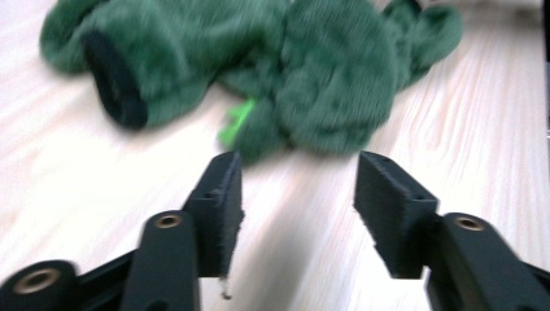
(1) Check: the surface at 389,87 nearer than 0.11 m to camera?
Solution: no
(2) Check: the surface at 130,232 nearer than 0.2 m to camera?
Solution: yes
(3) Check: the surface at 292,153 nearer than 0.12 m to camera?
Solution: no
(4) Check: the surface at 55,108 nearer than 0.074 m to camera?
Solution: no
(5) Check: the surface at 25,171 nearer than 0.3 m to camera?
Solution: yes
